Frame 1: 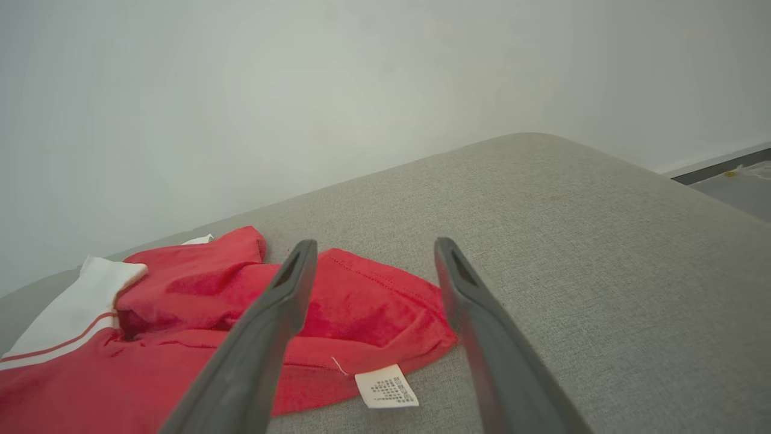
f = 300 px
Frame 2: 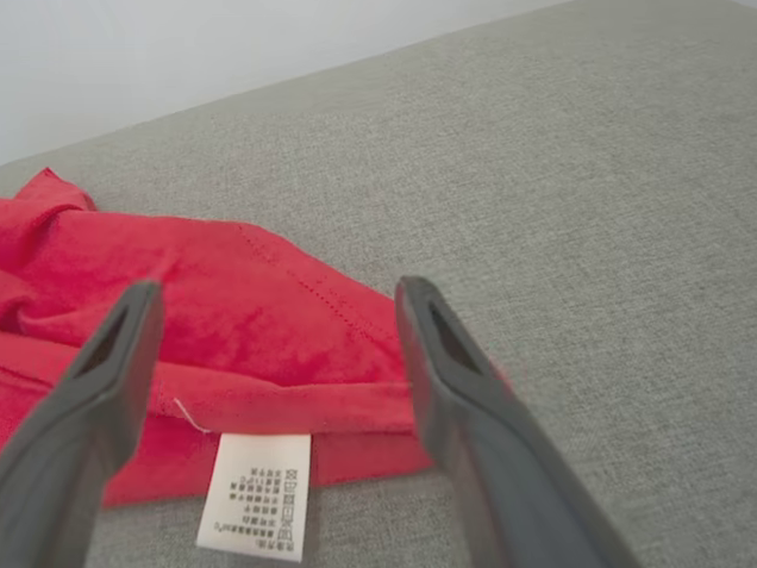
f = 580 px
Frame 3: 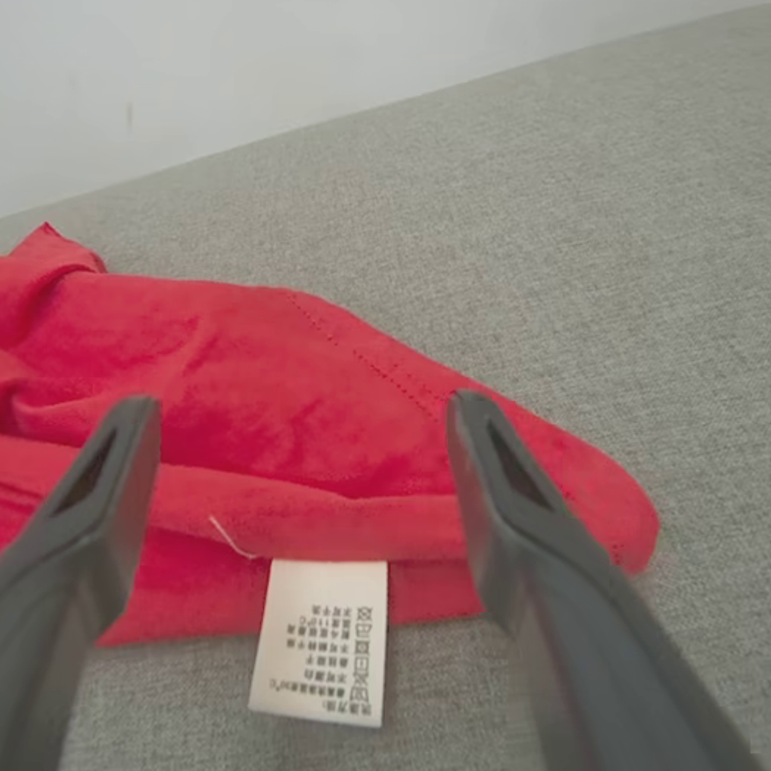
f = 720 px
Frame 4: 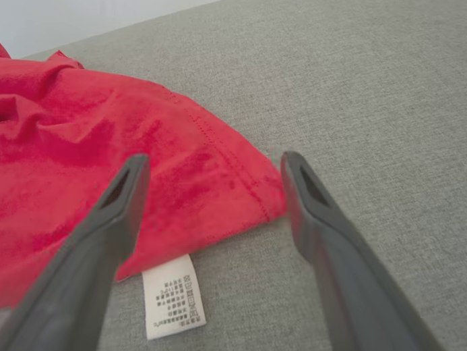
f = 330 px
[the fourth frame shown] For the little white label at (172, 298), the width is 1.0 in.
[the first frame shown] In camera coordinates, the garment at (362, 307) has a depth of 8.1 in.
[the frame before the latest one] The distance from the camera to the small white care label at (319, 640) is 6.0 in.
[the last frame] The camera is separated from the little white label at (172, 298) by 5.9 in.
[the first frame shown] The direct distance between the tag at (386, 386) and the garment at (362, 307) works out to 2.2 in.
